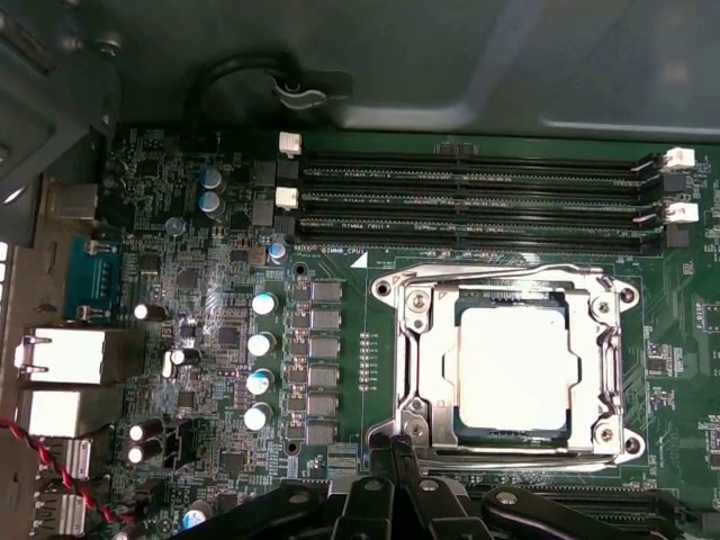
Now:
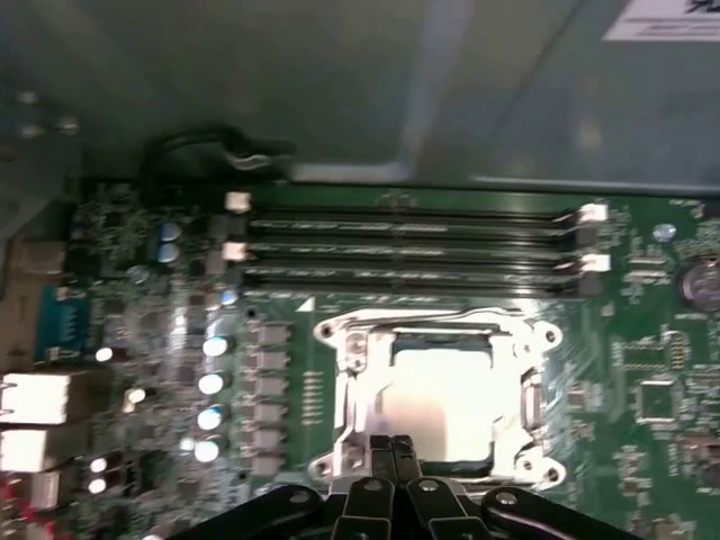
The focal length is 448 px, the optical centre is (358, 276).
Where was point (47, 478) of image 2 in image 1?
[81, 446]
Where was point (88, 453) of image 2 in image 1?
[122, 421]
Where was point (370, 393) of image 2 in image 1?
[434, 356]
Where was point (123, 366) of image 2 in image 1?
[159, 326]
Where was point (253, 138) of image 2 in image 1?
[309, 70]
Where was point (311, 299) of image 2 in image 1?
[365, 254]
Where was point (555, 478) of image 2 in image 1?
[635, 450]
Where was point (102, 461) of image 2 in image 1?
[139, 429]
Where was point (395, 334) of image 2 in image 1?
[459, 292]
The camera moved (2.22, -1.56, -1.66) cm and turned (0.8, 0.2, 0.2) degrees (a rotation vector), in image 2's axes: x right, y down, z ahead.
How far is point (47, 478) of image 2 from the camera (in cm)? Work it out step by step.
Match in image 1: (81, 446)
Lens distortion: small
With the camera's turn undone = (81, 446) rotated by (-0.8, -0.2, -0.2) degrees = (78, 455)
Disparity in x = 78 - 47 = 31 px
Pixels from centre = 78 - 358 = -280 px
Depth = (focal length * move right - pixels from centre * move ahead) / disparity = (448 * 2.22 - (-280) * (-1.66)) / 31 = (994.56 - 464.8) / 31 = 529.76 / 31 = 17.1 cm
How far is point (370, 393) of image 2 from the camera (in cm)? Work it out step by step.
Match in image 1: (434, 356)
Lens distortion: small
With the camera's turn undone = (434, 356) rotated by (-0.8, -0.2, -0.2) degrees = (433, 362)
Disparity in x = 433 - 370 = 63 px
Pixels from centre = 433 - 358 = 75 px
Depth = (focal length * move right - pixels from centre * move ahead) / disparity = (448 * 2.22 - 75 * (-1.66)) / 63 = (994.56 - (-124.5)) / 63 = 1119.06 / 63 = 17.8 cm
